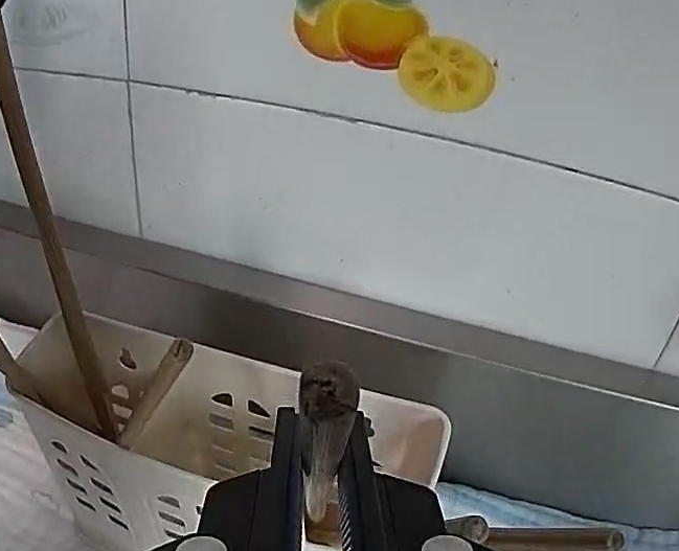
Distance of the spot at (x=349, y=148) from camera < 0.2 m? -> no
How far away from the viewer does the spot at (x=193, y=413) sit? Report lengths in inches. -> Somewhere near 12.4 in.
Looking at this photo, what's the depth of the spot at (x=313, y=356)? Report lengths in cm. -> Depth: 38.0 cm.
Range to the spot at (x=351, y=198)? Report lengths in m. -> Depth: 0.344 m.
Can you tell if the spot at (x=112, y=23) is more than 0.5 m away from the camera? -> no
